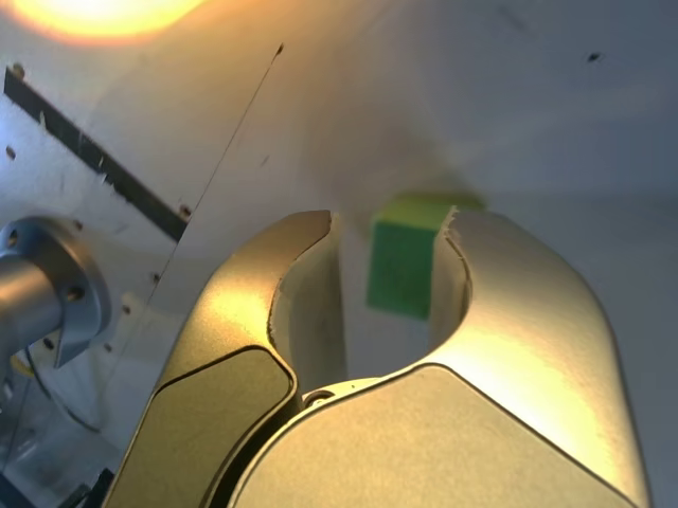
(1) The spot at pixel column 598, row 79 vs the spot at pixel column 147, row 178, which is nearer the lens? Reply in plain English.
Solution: Of the spot at pixel column 598, row 79 and the spot at pixel column 147, row 178, the one in front from the camera's view is the spot at pixel column 598, row 79.
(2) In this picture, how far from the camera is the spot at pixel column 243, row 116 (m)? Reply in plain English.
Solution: Measured from the camera, the spot at pixel column 243, row 116 is 0.204 m away.
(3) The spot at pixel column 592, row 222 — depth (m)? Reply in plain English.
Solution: Relative to the camera, the spot at pixel column 592, row 222 sits at a depth of 0.163 m.
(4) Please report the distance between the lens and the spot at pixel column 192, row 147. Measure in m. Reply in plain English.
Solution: The spot at pixel column 192, row 147 appears at a camera distance of 0.224 m.
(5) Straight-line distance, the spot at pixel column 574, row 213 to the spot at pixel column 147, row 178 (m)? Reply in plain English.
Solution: The 3D distance between the spot at pixel column 574, row 213 and the spot at pixel column 147, row 178 comes to 0.226 m.
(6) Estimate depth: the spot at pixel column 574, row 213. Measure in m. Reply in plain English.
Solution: In this image, the depth of the spot at pixel column 574, row 213 is roughly 0.165 m.
